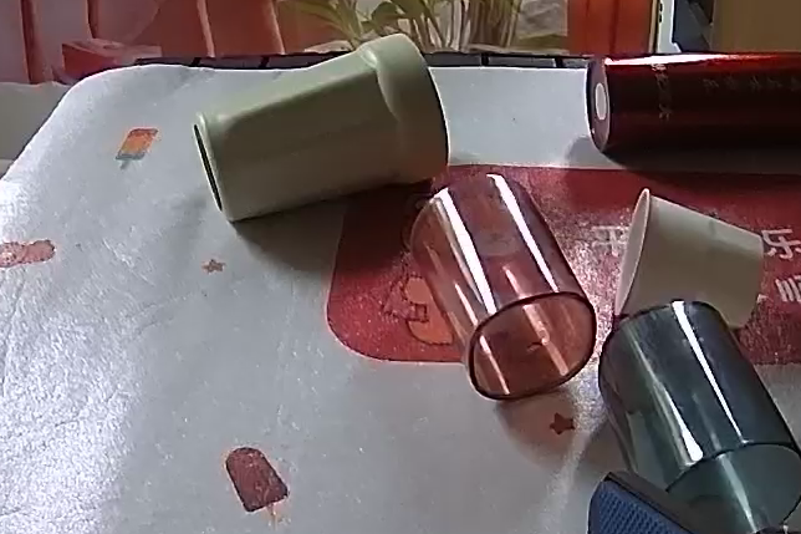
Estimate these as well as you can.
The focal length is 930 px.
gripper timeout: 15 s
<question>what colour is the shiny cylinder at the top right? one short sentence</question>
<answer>It's dark red.</answer>
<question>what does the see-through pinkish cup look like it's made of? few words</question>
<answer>clear tinted plastic or glass</answer>
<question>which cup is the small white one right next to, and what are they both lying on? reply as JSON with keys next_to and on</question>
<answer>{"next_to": "dark teal see-through cup", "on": "tablecloth"}</answer>
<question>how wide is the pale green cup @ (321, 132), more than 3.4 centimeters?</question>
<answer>yes</answer>
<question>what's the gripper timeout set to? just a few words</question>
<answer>15 s</answer>
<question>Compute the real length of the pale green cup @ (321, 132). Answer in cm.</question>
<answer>14.0 centimeters</answer>
